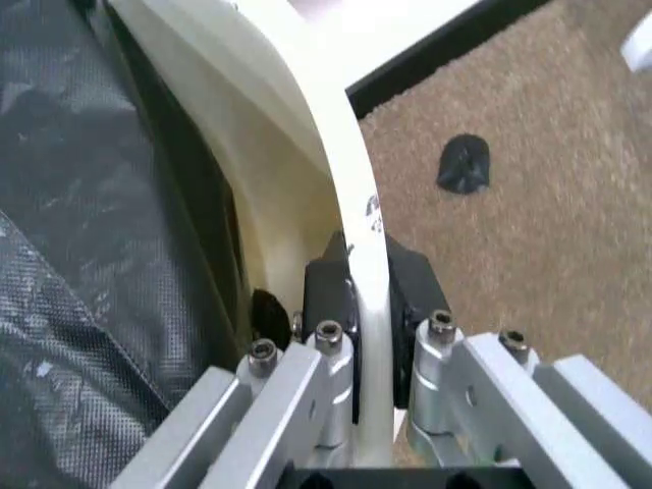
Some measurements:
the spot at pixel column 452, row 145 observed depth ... 43.2 cm
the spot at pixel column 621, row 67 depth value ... 37.0 cm
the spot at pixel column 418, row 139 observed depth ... 45.4 cm
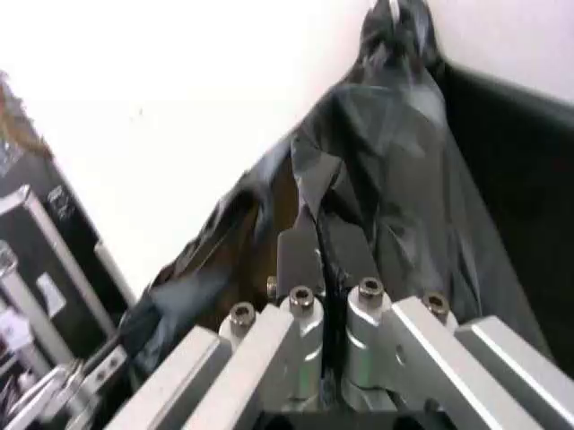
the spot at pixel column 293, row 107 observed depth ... 41.2 cm
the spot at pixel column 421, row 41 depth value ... 29.5 cm
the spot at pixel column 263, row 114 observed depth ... 43.3 cm
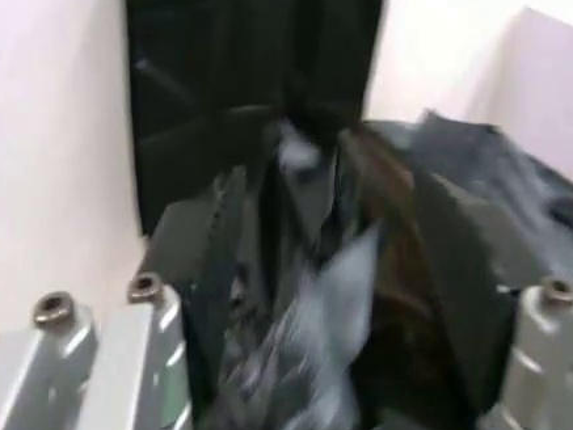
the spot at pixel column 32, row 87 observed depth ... 41.4 cm
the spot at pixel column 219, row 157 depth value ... 51.8 cm
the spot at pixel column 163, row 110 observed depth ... 45.3 cm
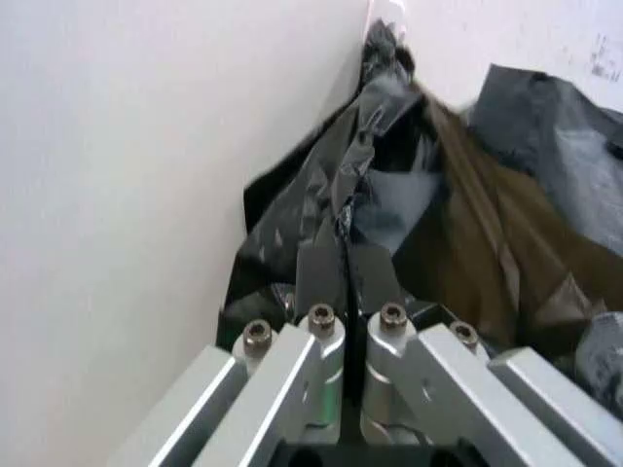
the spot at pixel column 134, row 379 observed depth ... 37.7 cm
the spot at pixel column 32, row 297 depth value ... 30.3 cm
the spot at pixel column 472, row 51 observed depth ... 46.8 cm
